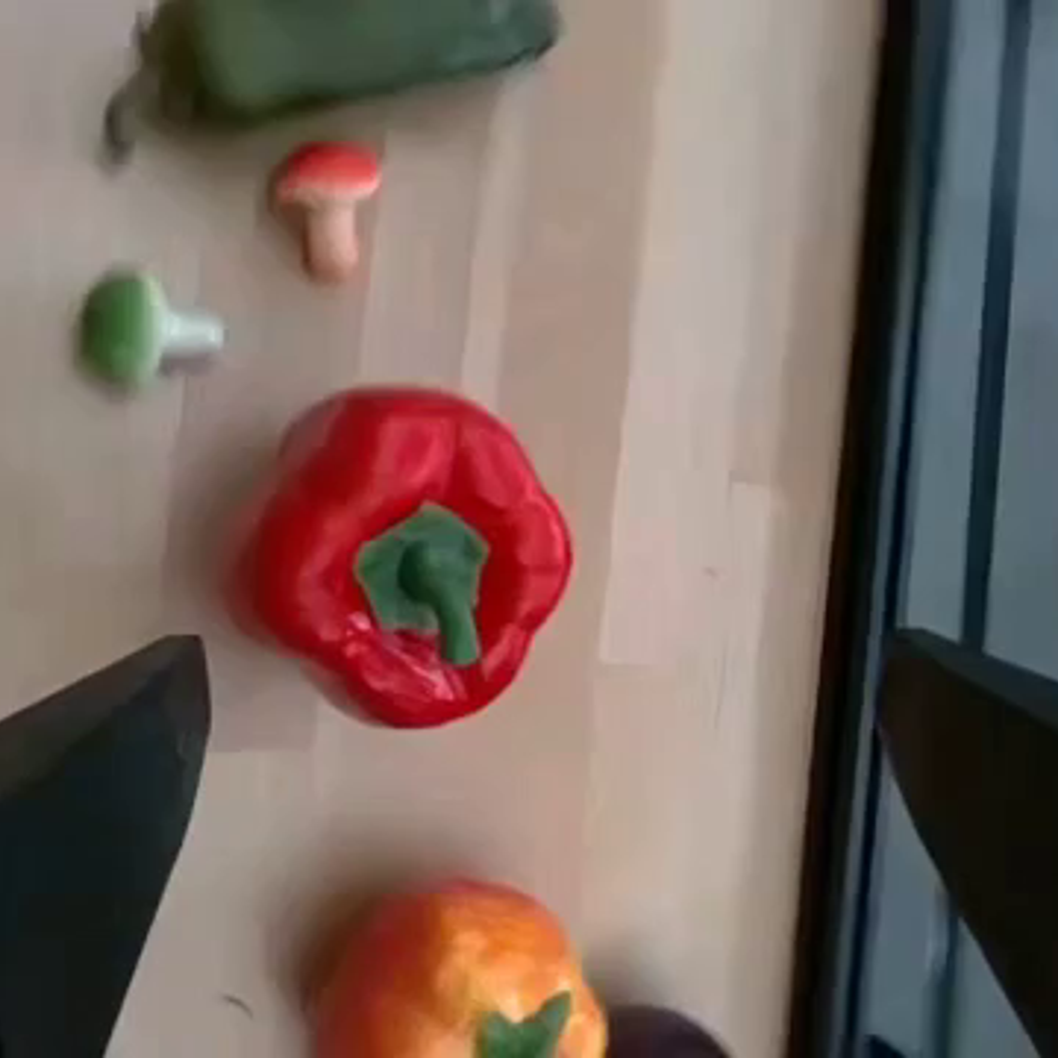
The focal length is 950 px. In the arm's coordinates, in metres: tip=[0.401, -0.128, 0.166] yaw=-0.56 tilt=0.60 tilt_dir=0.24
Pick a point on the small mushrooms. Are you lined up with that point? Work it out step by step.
Small mushrooms: pixel (330, 201)
Spot straight below the gripper: (273, 643)
Gap right in the picture ≈ 0.025 m
Gap up in the picture ≈ 0.116 m
Picture right, in the arm's axes = (cos(yaw), sin(yaw)) = (cos(-0.56), sin(-0.56)) = (0.847, -0.531)
Picture up, in the arm's axes = (-sin(yaw), cos(yaw)) = (0.531, 0.847)
Move = gap right × picture right + gap up × picture up = 0.025 × (0.847, -0.531) + 0.116 × (0.531, 0.847) = (0.083, 0.085) m
Goal = tip + move = (0.401, -0.128) + (0.083, 0.085) = (0.484, -0.043) m
Length of the move = √(0.083² + 0.085²) = 0.119 m
Lined up (within 0.02 m)? 0.119 ≥ 0.02, so no
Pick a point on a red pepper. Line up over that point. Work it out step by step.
Red pepper: pixel (404, 553)
Spot straight below the gripper: (273, 643)
Gap right in the picture ≈ 0.025 m
Gap up in the picture ≈ 0.019 m
Picture right, in the arm's axes = (cos(yaw), sin(yaw)) = (cos(-0.56), sin(-0.56)) = (0.847, -0.531)
Picture up, in the arm's axes = (-sin(yaw), cos(yaw)) = (0.531, 0.847)
Move = gap right × picture right + gap up × picture up = 0.025 × (0.847, -0.531) + 0.019 × (0.531, 0.847) = (0.031, 0.003) m
Goal = tip + move = (0.401, -0.128) + (0.031, 0.003) = (0.432, -0.125) m
Length of the move = √(0.031² + 0.003²) = 0.031 m
Lined up already (within 0.02 m)? 0.031 ≥ 0.02, so no
